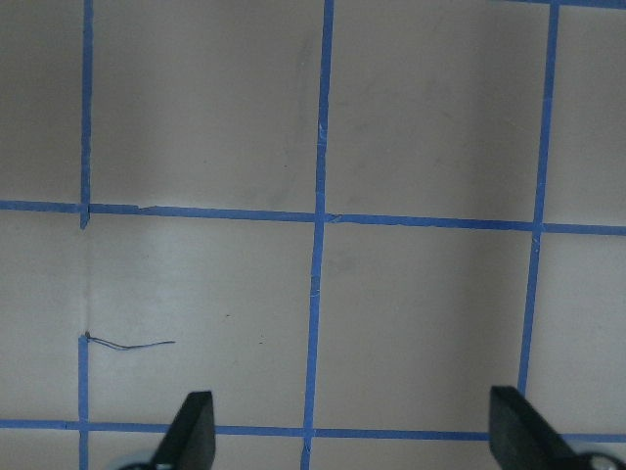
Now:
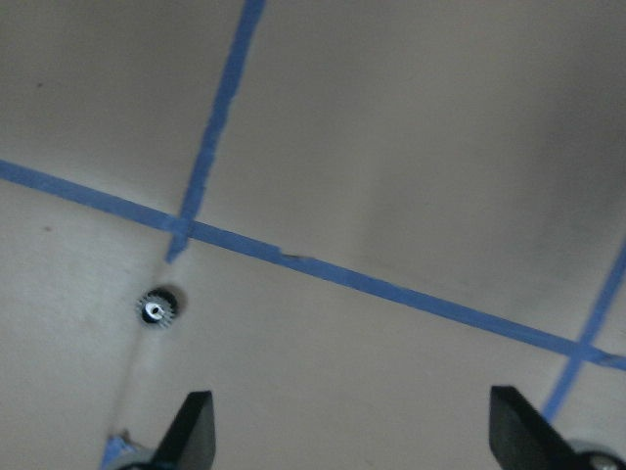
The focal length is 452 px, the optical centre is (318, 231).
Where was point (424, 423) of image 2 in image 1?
[247, 283]
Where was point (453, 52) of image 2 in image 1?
[191, 85]
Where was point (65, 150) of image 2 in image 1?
[17, 186]
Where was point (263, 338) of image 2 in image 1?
[144, 257]
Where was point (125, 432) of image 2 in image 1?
[86, 332]
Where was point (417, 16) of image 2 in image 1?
[167, 73]
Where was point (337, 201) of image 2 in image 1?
[159, 173]
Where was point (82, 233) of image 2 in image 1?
[36, 226]
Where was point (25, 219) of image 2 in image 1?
[6, 227]
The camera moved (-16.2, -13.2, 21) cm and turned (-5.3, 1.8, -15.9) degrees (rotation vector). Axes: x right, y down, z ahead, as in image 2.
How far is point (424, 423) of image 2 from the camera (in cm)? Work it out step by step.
Same point in image 1: (247, 283)
Lens distortion: small
Without the rotation = (247, 283) rotated by (5.3, -1.8, 15.9) degrees = (227, 218)
Parallax in y = 218 - 423 = -205 px
Pixels from centre = 218 - 231 = -13 px
Depth = (focal length · move down - pixels from centre · move ahead) / parallax = (452 · (-13.2) - (-13) · 21) / (-205) = (-5966.4 - (-273)) / (-205) = -5693.4 / (-205) = 27.8 cm
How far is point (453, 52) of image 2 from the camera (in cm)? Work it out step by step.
Same point in image 1: (191, 85)
Lens distortion: small
Without the rotation = (191, 85) rotated by (5.3, -1.8, 15.9) degrees = (224, 3)
Parallax in x = 224 - 453 = -229 px
Pixels from centre = 224 - 318 = -94 px
Depth = (focal length · move right - pixels from centre · move ahead) / parallax = (452 · (-16.2) - (-94) · 21) / (-229) = (-7322.4 - (-1974)) / (-229) = -5348.4 / (-229) = 23.4 cm
